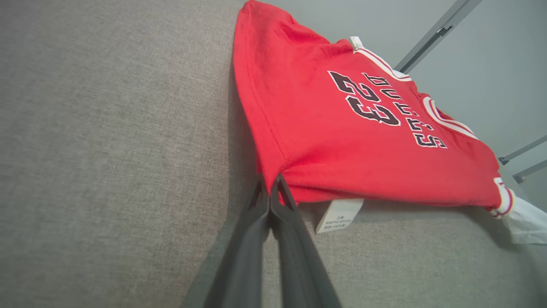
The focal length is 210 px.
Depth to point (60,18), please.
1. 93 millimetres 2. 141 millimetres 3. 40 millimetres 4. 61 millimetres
2
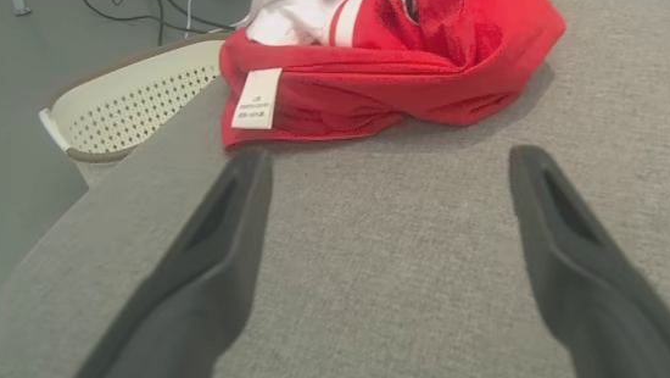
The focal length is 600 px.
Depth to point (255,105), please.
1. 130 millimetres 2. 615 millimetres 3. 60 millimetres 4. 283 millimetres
4
